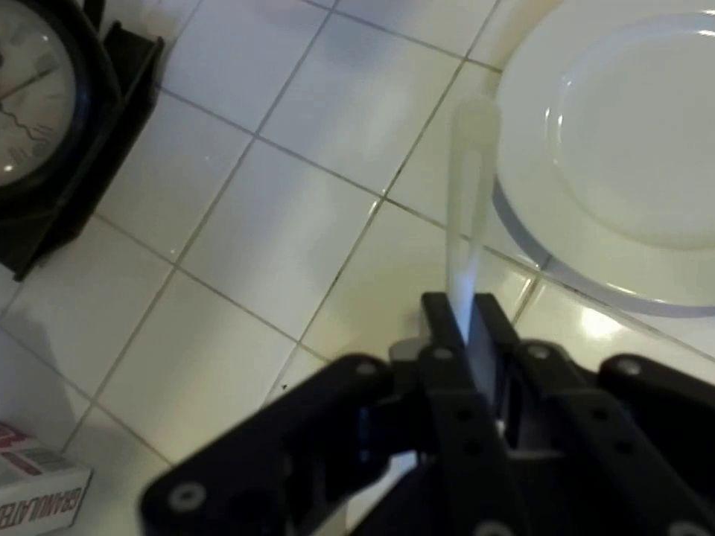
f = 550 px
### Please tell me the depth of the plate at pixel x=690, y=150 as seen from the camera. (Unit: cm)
Roughly 31.8 cm from the viewpoint.

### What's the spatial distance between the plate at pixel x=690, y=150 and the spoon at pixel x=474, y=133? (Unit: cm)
About 21.6 cm, straight-line.

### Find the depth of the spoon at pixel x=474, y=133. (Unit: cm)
Around 17.3 cm.

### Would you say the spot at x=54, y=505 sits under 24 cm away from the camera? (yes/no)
No.

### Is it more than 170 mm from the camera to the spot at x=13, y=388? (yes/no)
Yes.

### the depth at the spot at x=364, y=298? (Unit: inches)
Looks like 14.0 in.

